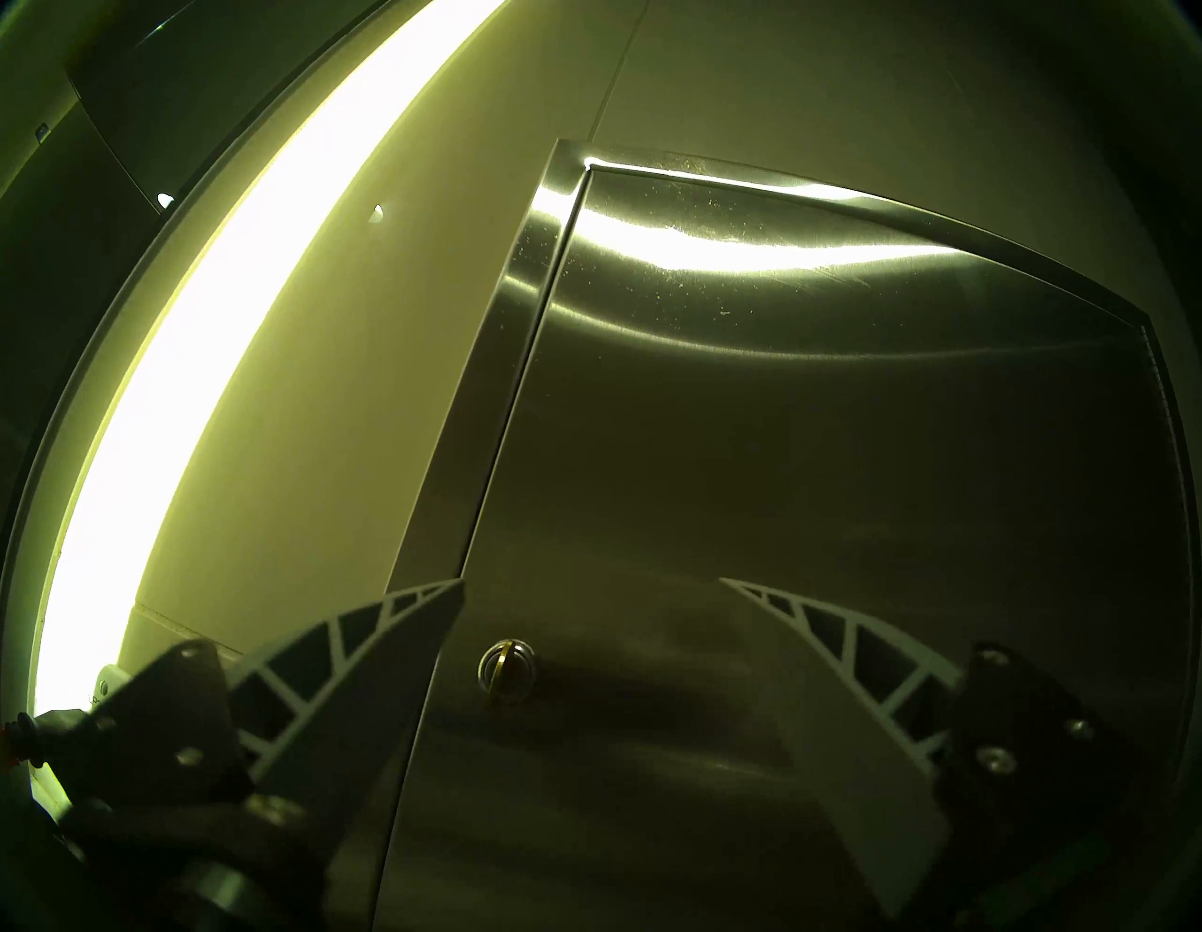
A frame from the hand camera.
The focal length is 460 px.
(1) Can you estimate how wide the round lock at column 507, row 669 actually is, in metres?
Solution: 0.020 m
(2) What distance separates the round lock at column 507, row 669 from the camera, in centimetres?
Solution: 15.1 cm
